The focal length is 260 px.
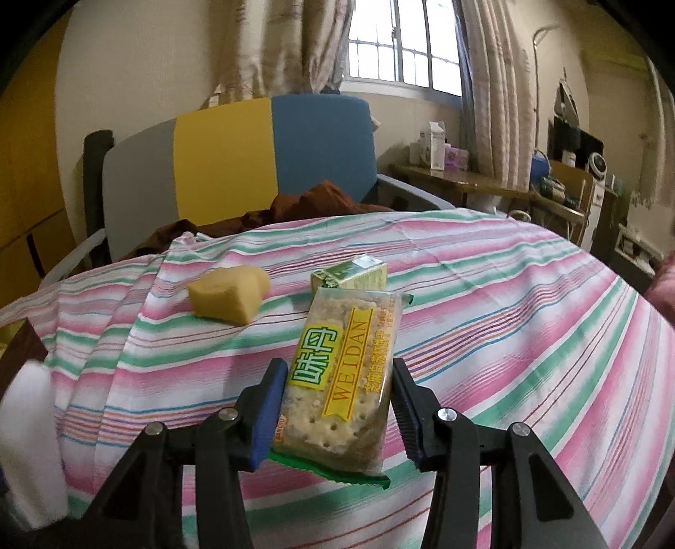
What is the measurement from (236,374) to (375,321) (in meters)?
0.110

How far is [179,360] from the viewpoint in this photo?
0.176m

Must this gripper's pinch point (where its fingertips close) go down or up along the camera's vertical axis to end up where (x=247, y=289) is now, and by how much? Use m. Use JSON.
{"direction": "up", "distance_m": 0.042}

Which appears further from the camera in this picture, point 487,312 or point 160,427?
point 487,312

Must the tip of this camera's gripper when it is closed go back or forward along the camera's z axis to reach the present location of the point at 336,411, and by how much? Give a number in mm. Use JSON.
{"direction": "back", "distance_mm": 33}

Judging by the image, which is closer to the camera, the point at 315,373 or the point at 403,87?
the point at 315,373

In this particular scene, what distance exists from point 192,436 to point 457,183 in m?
0.945

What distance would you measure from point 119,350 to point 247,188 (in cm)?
76.2

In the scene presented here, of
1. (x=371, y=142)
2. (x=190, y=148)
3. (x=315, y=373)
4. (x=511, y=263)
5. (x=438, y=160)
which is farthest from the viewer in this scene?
(x=438, y=160)

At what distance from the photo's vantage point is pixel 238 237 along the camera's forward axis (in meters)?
0.360

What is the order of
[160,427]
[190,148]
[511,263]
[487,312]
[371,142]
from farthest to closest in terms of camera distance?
1. [371,142]
2. [190,148]
3. [511,263]
4. [487,312]
5. [160,427]

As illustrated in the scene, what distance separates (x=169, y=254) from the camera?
30.5 cm

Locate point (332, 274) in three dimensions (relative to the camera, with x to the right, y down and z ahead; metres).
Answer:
(-0.003, -0.019, 0.231)

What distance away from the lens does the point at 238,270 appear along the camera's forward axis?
0.230m

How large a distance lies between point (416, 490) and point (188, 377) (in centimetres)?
16.7

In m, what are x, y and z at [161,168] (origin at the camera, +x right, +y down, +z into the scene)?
(-0.632, -0.464, 0.702)

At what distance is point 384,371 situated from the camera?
0.105m

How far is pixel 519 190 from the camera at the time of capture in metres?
0.855

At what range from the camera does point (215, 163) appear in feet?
2.445

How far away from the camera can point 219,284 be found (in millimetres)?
209

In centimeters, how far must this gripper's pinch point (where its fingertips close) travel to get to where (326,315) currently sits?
2.7

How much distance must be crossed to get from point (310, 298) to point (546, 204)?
1.588m

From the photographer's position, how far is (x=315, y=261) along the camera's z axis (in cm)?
30.8

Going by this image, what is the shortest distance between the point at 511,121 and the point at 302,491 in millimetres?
1627

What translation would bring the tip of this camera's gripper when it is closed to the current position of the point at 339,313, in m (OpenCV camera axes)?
(0.001, -0.028, 0.001)

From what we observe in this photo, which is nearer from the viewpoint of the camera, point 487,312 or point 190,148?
point 487,312

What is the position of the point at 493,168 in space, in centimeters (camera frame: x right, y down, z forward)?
(83.5, -67.2, 105.9)
